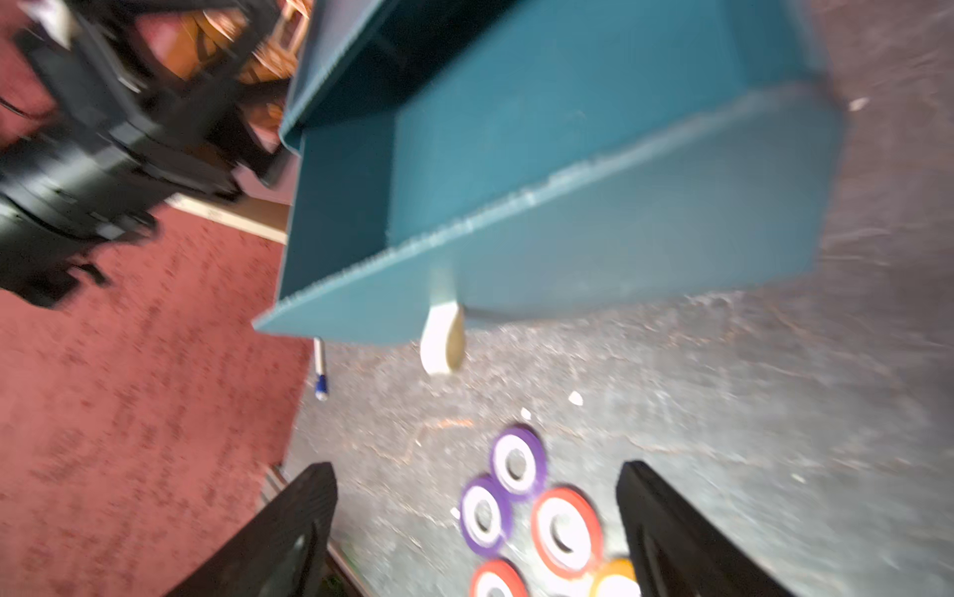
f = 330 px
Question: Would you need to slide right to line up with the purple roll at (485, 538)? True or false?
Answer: True

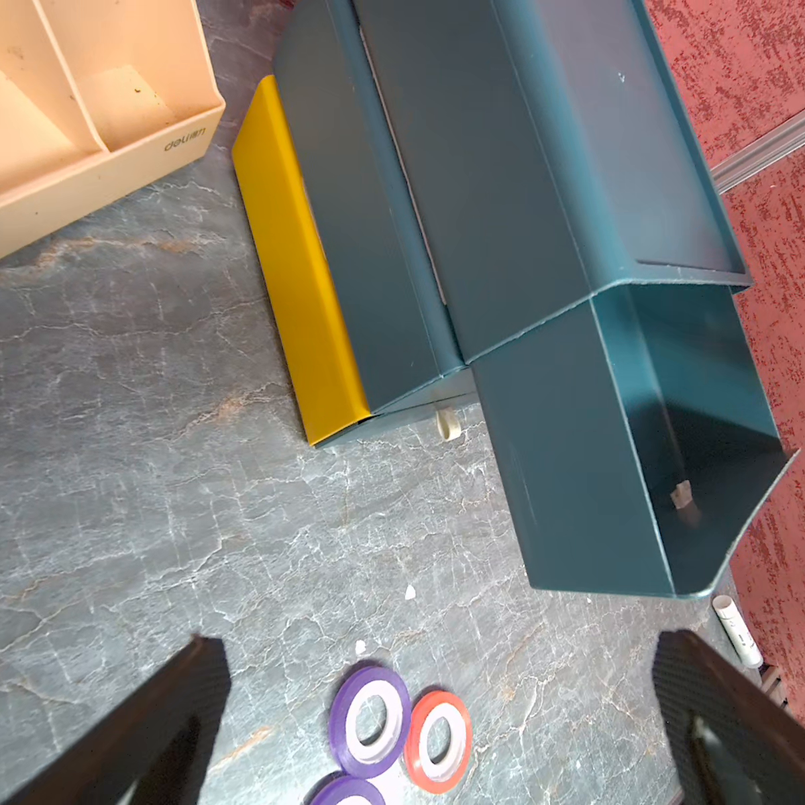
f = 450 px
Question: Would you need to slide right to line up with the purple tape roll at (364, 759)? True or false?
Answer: False

